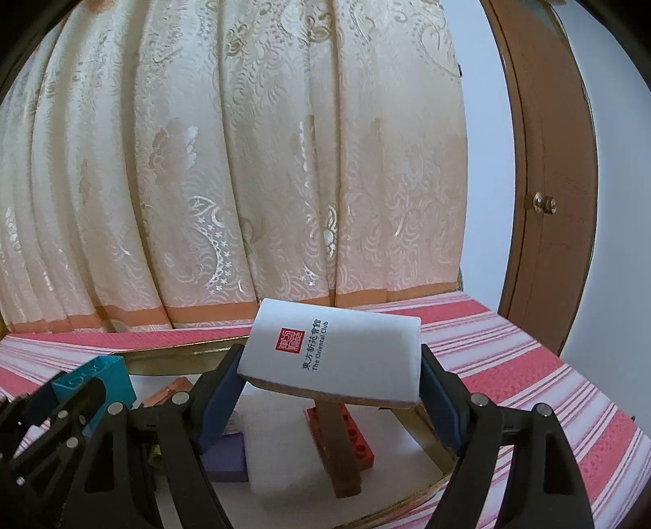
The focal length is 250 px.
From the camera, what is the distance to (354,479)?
109 mm

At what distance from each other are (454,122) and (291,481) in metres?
0.487

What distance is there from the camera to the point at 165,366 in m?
0.223

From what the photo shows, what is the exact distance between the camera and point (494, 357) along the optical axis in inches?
10.34

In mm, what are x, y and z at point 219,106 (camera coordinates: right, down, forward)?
(-140, -224, 242)

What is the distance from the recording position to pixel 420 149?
1.040 feet

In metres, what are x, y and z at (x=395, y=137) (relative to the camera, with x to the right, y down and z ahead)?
(0.094, -0.200, 0.301)

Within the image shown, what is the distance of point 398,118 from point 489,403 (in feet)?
1.162

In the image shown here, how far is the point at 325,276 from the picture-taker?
37.7 cm

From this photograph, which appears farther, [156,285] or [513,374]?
[156,285]

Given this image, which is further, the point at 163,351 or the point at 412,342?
the point at 163,351

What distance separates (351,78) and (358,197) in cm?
16.8

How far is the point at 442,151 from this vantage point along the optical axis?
0.322 meters

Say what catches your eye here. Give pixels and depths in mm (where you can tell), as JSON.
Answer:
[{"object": "purple block", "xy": [227, 459], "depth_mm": 134}, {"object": "brown wooden bar", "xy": [339, 443], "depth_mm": 128}, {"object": "brown wooden door", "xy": [557, 162]}, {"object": "white box", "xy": [338, 354], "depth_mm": 100}]

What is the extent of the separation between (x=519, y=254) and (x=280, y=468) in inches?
28.99

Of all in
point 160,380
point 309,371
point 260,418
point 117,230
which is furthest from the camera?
point 117,230

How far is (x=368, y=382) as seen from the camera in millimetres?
91

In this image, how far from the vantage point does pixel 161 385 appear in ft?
0.702
